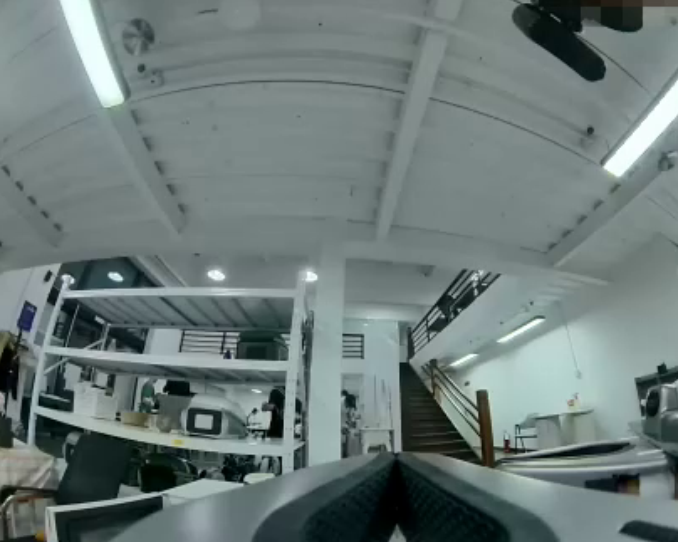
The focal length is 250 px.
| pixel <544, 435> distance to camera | 243 centimeters |
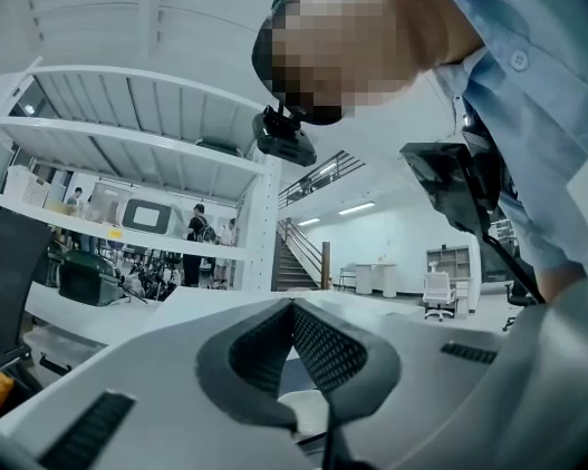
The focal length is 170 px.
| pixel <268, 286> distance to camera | 72 centimeters |
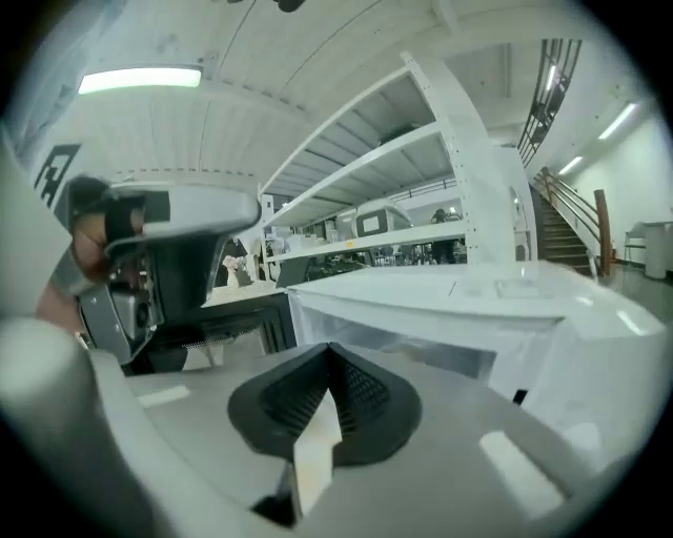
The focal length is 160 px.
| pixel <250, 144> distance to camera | 194 centimeters |
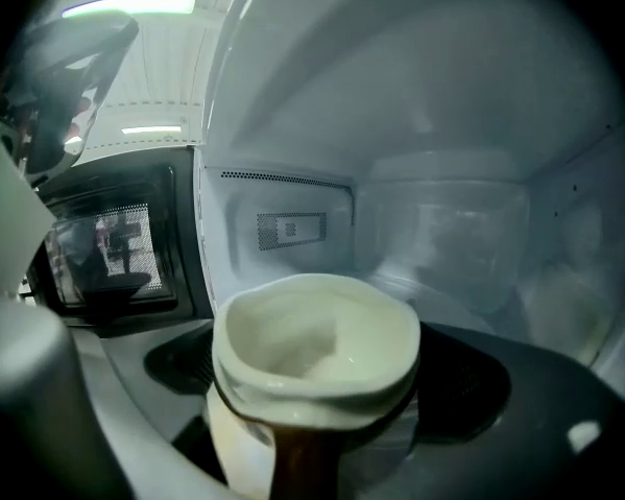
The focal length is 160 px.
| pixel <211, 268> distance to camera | 19 centimeters |
